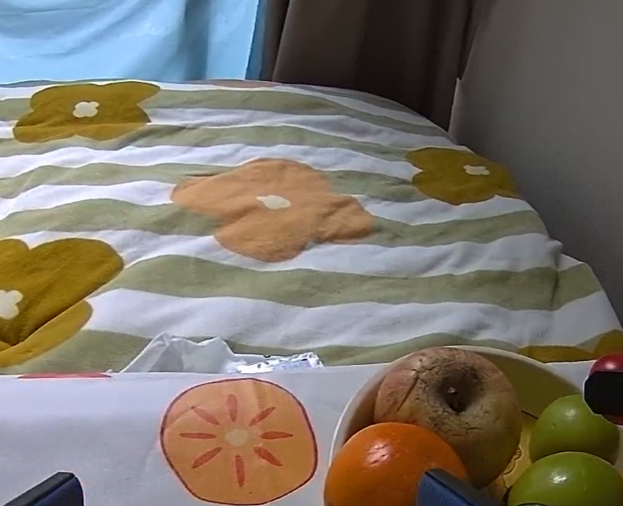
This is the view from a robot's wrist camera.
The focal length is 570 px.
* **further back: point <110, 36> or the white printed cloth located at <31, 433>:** point <110, 36>
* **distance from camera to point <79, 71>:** 138.8 cm
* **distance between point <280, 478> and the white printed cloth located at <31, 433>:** 13.6 cm
